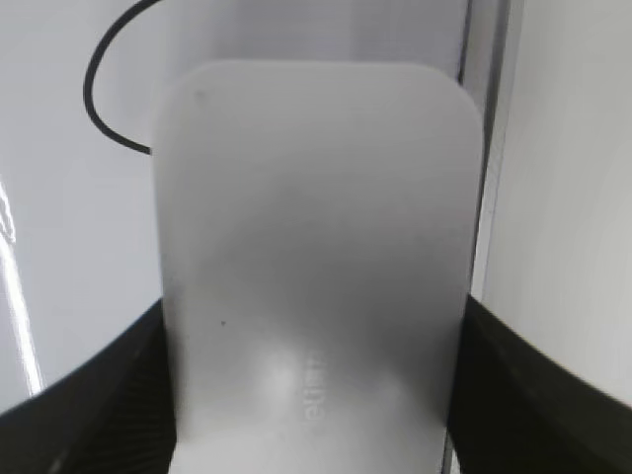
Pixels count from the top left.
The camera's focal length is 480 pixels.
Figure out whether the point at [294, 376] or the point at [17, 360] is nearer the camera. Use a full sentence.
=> Between the point at [17, 360] and the point at [294, 376], the lens is nearest to the point at [294, 376].
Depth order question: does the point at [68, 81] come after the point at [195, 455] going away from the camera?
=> Yep
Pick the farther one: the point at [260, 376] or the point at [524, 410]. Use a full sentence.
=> Measured from the camera, the farther of the point at [260, 376] and the point at [524, 410] is the point at [260, 376].
